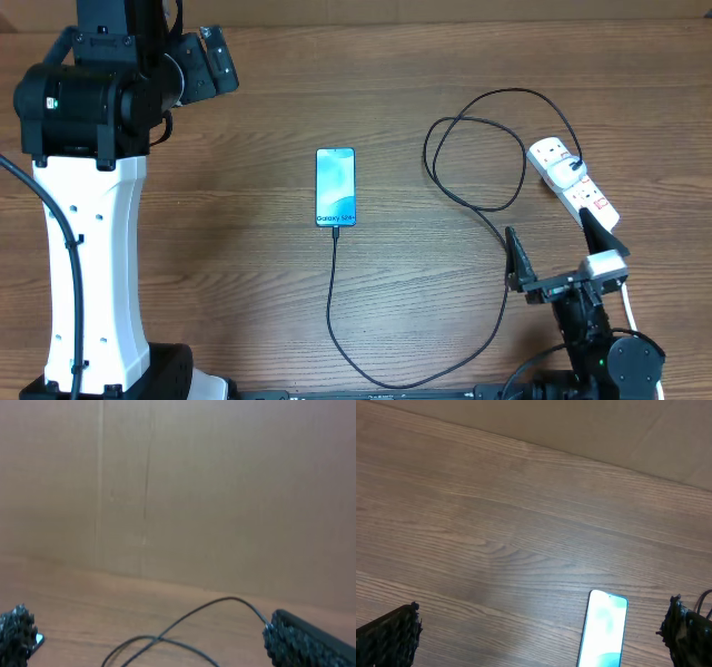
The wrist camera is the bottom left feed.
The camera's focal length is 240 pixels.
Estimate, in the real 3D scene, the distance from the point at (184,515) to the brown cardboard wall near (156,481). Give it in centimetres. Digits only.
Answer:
11.3
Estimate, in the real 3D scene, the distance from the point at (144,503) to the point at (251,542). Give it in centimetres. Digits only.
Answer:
29.7
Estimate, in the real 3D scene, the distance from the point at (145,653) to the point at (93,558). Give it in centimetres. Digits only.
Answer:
37.0
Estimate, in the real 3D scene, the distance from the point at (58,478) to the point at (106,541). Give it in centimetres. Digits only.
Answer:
23.2
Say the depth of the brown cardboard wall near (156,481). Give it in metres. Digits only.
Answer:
0.627
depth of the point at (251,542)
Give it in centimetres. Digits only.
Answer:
63.3
